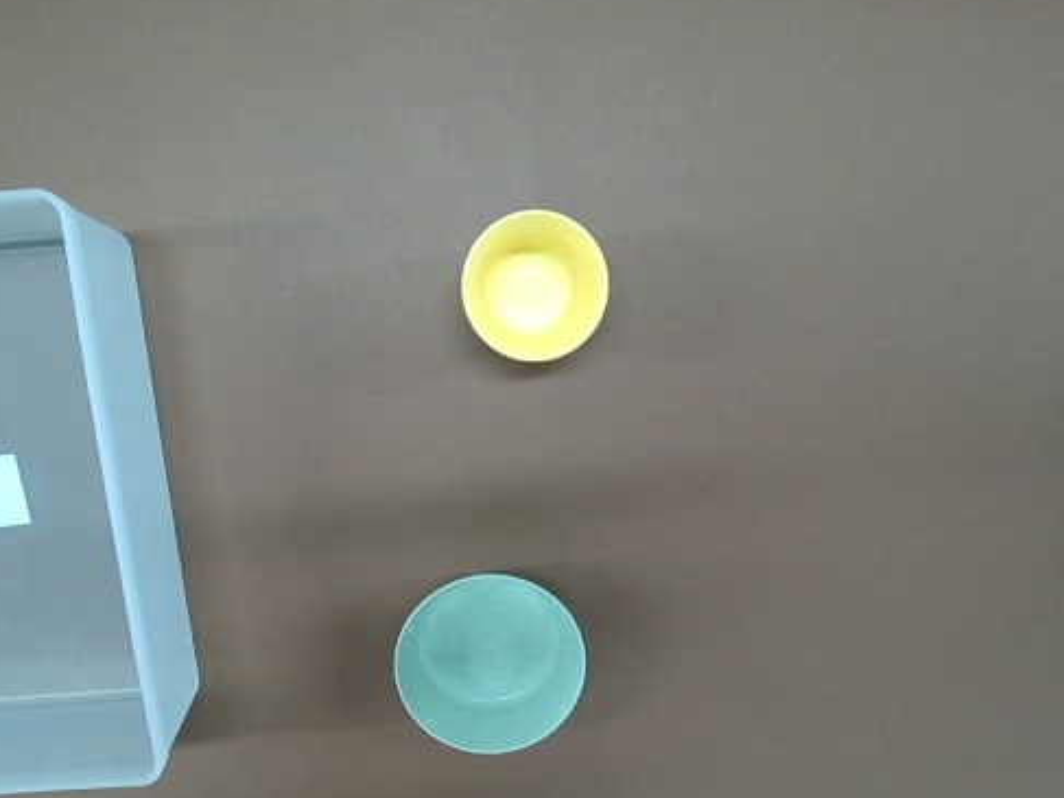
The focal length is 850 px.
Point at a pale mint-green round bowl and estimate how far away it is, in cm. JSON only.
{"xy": [488, 652], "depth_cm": 57.7}
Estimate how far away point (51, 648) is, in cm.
56.9
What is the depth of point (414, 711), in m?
0.55
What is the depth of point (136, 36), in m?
0.48
